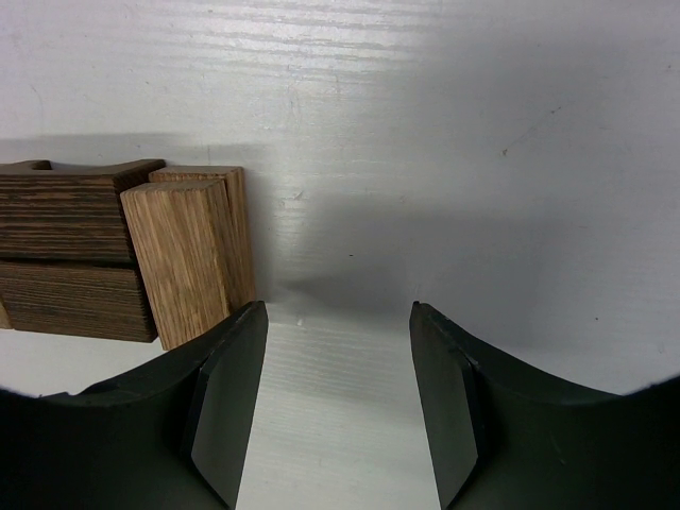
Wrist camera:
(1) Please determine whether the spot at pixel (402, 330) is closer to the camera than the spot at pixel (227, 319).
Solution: No.
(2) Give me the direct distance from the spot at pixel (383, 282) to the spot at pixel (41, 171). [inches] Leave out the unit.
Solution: 4.8
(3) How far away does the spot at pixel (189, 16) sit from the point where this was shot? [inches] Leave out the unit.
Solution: 5.3
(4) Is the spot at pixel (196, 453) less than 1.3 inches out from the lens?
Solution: No.
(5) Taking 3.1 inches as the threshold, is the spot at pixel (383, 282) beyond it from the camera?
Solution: Yes.
